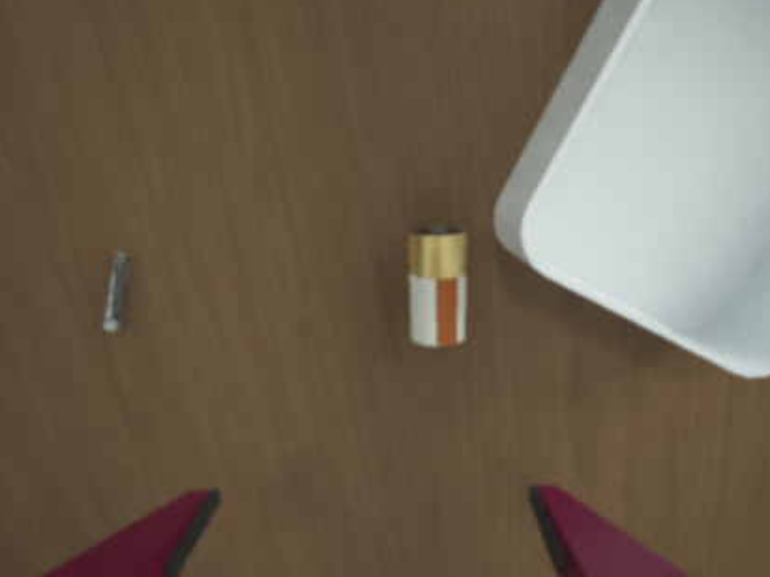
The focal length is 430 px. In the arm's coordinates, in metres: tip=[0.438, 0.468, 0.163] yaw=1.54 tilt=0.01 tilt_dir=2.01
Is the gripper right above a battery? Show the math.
Battery: pixel (437, 285)
Where the gripper would land: (390, 339)
Offset right in the picture: about 0.022 m
Offset up in the picture: about 0.035 m
Picture right, in the arm's axes = (cos(yaw), sin(yaw)) = (cos(1.54), sin(1.54)) = (0.031, 1.000)
Picture up, in the arm's axes = (-sin(yaw), cos(yaw)) = (-1.000, 0.031)
Move = offset right * picture right + offset up * picture up = 0.022 * (0.031, 1.000) + 0.035 * (-1.000, 0.031) = (-0.034, 0.023) m
Goal = tip + move = (0.438, 0.468) + (-0.034, 0.023) = (0.404, 0.491) m
Length of the move = sqrt((-0.034)^2 + 0.023^2) = 0.041 m
Lined up (within 0.02 m)? 0.041 >= 0.02, so no
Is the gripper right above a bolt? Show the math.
Bolt: pixel (117, 293)
Where the gripper would land: (390, 339)
Offset right in the picture: about -0.129 m
Offset up in the picture: about 0.027 m
Picture right, in the arm's axes = (cos(yaw), sin(yaw)) = (cos(1.54), sin(1.54)) = (0.031, 1.000)
Picture up, in the arm's axes = (-sin(yaw), cos(yaw)) = (-1.000, 0.031)
Move = offset right * picture right + offset up * picture up = -0.129 * (0.031, 1.000) + 0.027 * (-1.000, 0.031) = (-0.031, -0.128) m
Goal = tip + move = (0.438, 0.468) + (-0.031, -0.128) = (0.407, 0.340) m
Length of the move = sqrt((-0.031)^2 + (-0.128)^2) = 0.132 m
Lined up (within 0.02 m)? 0.132 >= 0.02, so no
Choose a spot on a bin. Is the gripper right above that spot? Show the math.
Bin: pixel (769, 107)
Where the gripper would land: (390, 339)
Offset right in the picture: about 0.167 m
Offset up in the picture: about 0.107 m
Picture right, in the arm's axes = (cos(yaw), sin(yaw)) = (cos(1.54), sin(1.54)) = (0.031, 1.000)
Picture up, in the arm's axes = (-sin(yaw), cos(yaw)) = (-1.000, 0.031)
Move = offset right * picture right + offset up * picture up = 0.167 * (0.031, 1.000) + 0.107 * (-1.000, 0.031) = (-0.102, 0.170) m
Goal = tip + move = (0.438, 0.468) + (-0.102, 0.170) = (0.336, 0.638) m
Length of the move = sqrt((-0.102)^2 + 0.170^2) = 0.198 m
Lined up (within 0.02 m)? 0.198 >= 0.02, so no
